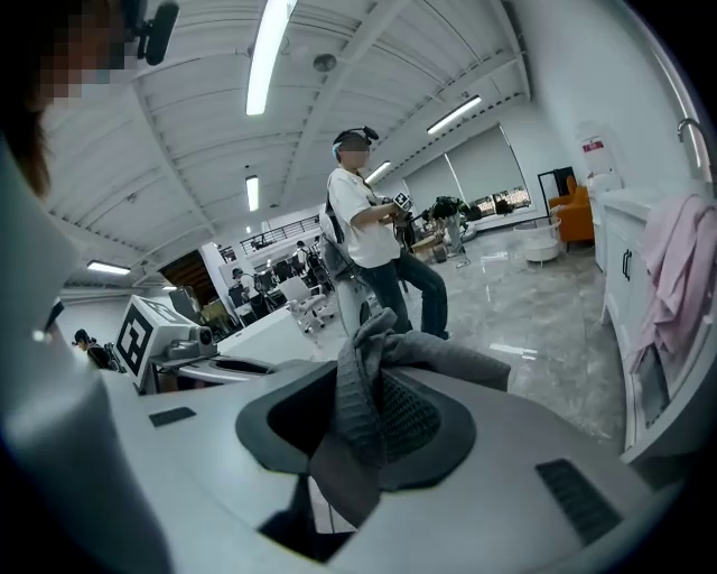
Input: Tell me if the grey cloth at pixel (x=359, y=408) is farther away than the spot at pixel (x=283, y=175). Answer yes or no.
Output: no
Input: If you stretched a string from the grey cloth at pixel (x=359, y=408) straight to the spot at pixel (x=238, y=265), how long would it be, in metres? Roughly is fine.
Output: Roughly 4.57 m in a straight line.
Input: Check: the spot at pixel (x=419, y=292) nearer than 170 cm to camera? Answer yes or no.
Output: no
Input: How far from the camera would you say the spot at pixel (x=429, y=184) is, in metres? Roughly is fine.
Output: Somewhere near 4.34 m.
